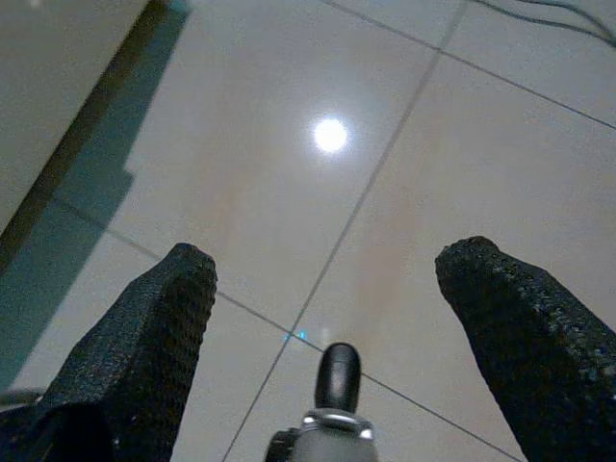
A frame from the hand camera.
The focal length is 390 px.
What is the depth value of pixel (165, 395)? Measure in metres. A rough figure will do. It's about 0.07 metres away.
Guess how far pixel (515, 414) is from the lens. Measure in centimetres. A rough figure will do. Around 7 centimetres.
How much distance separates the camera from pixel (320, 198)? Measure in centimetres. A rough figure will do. It's 67 centimetres away.
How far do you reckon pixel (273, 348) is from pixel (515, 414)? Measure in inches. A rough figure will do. Best guess: 23 inches.
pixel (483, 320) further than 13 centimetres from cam No
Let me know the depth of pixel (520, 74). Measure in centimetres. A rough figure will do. The camera is 70 centimetres from pixel (520, 74).
